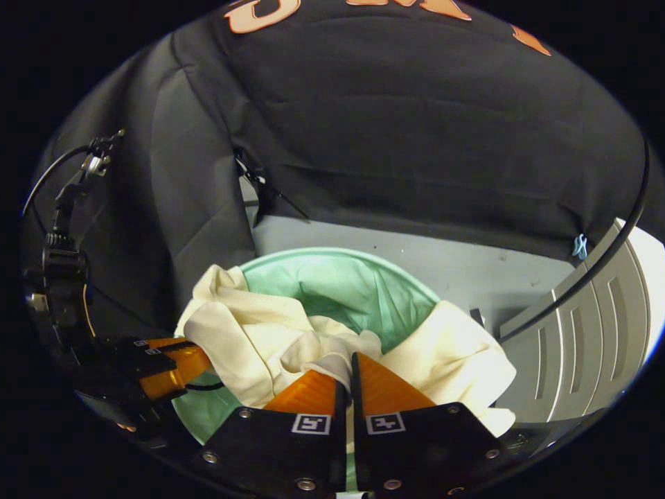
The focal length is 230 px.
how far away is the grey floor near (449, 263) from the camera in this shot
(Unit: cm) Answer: 78.0 centimeters.
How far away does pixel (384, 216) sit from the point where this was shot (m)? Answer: 0.914 meters.
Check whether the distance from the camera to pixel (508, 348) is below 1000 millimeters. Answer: Yep.
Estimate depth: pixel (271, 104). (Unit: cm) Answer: 63.7 centimeters.
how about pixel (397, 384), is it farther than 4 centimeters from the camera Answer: Yep.
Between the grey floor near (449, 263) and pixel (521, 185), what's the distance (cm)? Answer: 47.0 centimeters.
